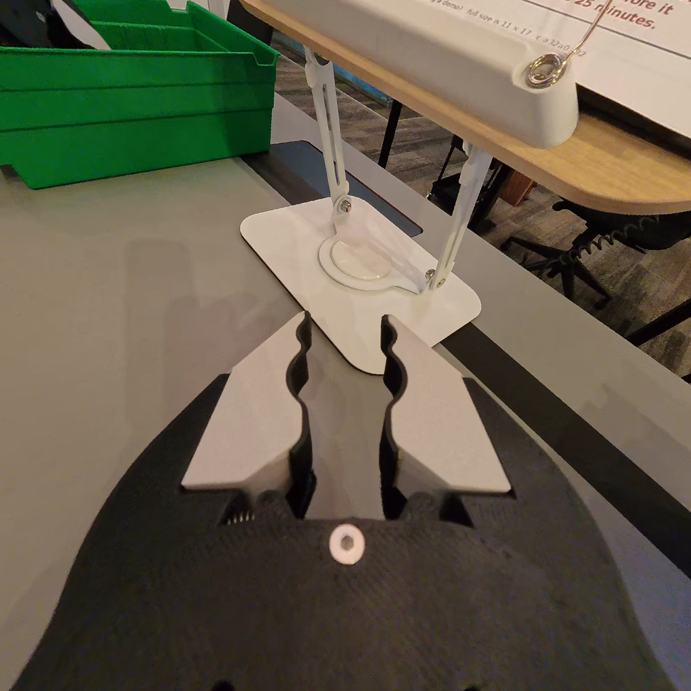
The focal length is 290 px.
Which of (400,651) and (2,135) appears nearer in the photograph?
(400,651)

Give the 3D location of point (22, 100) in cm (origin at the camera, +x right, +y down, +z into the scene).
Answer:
(-25.8, -19.6, 23.2)

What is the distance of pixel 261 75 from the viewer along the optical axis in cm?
32.8

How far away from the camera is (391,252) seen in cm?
30.6

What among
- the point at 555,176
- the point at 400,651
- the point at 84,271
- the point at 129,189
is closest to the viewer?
the point at 400,651

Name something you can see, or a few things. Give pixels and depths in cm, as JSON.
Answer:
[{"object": "wooden board", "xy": [560, 168], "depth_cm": 11.2}, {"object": "grey table", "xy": [112, 299], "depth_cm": 22.6}]

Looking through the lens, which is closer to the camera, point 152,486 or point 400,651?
point 400,651

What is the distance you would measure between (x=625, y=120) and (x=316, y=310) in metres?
0.199

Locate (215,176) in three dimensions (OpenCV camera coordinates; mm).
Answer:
(-155, -202, 347)

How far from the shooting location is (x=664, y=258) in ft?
7.233

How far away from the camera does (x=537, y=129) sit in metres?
0.110

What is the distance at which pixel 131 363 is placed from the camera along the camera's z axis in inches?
7.85

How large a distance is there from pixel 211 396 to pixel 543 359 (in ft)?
0.948

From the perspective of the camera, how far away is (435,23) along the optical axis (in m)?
0.113

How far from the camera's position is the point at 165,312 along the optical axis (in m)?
0.227

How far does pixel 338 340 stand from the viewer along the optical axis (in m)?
0.237

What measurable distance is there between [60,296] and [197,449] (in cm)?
24.2

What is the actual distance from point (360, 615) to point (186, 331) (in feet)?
0.733
